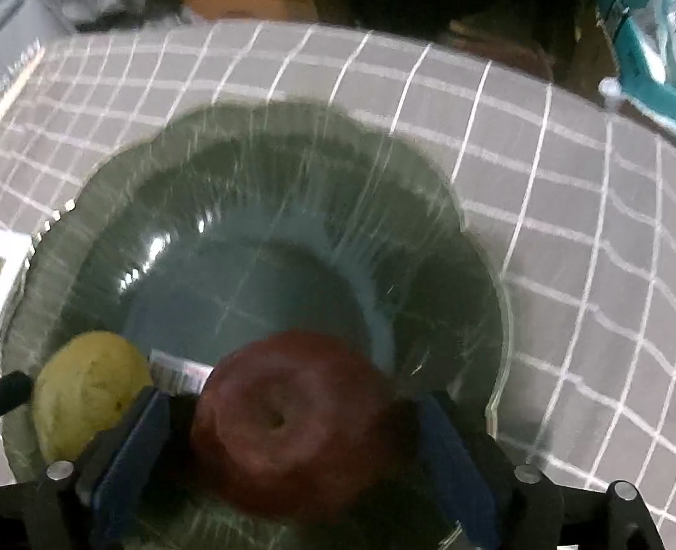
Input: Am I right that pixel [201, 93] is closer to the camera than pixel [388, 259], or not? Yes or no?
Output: No
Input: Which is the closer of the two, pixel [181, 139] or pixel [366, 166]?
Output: pixel [366, 166]
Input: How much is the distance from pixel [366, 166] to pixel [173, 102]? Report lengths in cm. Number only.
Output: 17.6
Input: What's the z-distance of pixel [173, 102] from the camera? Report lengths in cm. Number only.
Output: 24.4
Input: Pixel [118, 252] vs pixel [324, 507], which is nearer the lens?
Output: pixel [324, 507]
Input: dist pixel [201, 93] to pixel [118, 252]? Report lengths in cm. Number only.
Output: 12.7
